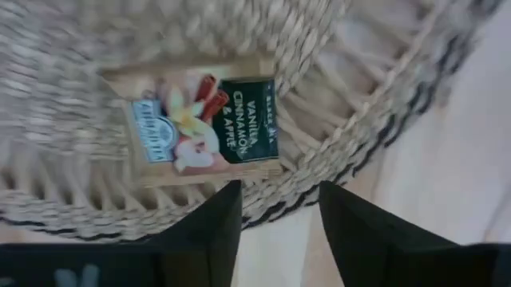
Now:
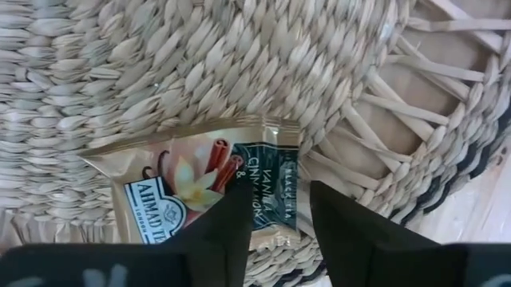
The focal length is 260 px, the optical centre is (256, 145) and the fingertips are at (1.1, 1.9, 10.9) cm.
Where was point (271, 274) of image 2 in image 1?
[258, 206]
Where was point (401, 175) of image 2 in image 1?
[363, 114]
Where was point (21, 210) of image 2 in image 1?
[49, 144]
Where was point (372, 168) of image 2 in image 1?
[340, 108]
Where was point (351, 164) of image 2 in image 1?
[324, 105]
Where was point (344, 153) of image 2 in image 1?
[318, 96]
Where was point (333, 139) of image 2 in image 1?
[306, 83]
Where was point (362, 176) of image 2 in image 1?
[332, 116]
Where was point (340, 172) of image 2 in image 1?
[315, 113]
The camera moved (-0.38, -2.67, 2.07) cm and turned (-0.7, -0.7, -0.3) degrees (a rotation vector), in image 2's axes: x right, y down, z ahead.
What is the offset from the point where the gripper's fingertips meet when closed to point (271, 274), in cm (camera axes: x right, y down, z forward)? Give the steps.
Same point in image 1: (258, 206)
Lens distortion: small
With the camera's turn undone = (258, 206) rotated by (0.7, 0.7, 0.3) degrees = (261, 203)
Shift in y = 203 - 274 = -71 px
Pixels from centre = 203 - 145 = 58 px
Depth = (focal length · move down - pixels from centre · move ahead) / shift = (260 · (-2.67) - 58 · 2.07) / (-71) = (-694.2 - 120.06) / (-71) = -814.26 / (-71) = 11.5 cm
Right of the camera = (x - centre x) · depth / focal length = (271 - 256) · 11.5 / 260 = 0.7 cm
Down from the camera = (y - centre y) · depth / focal length = (274 - 145) · 11.5 / 260 = 5.7 cm
Offset = (right, down, depth) - fingertips = (0.7, 5.7, 11.5) - (1.1, 1.9, 10.9) = (-0.4, 3.8, 0.6) cm
Between the fingers? no
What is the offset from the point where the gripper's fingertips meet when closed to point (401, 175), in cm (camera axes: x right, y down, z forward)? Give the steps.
Same point in image 1: (363, 114)
Lens distortion: small
With the camera's turn undone = (363, 114) rotated by (0.7, 0.7, 0.3) degrees = (367, 111)
Shift in y = 111 - 175 = -64 px
Pixels from centre = 111 - 145 = -34 px
Depth = (focal length · move down - pixels from centre · move ahead) / shift = (260 · (-2.67) - (-34) · 2.07) / (-64) = (-694.2 - (-70.38)) / (-64) = -623.82 / (-64) = 9.7 cm
Right of the camera = (x - centre x) · depth / focal length = (401 - 256) · 9.7 / 260 = 5.4 cm
Down from the camera = (y - centre y) · depth / focal length = (175 - 145) · 9.7 / 260 = 1.1 cm
Offset = (right, down, depth) - fingertips = (5.4, 1.1, 9.7) - (1.1, 1.9, 10.9) = (4.3, -0.8, -1.2) cm
Between the fingers? maybe
